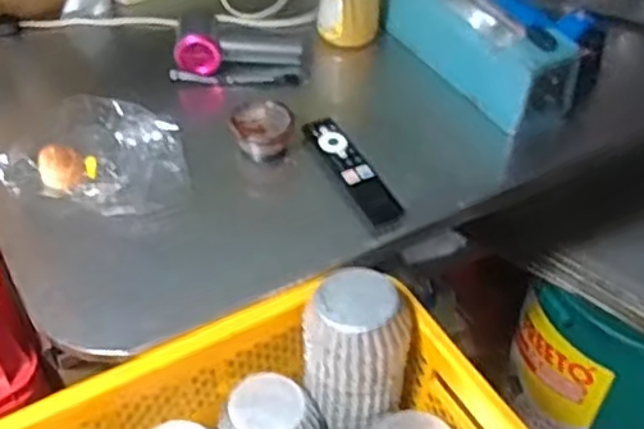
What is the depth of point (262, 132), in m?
0.872
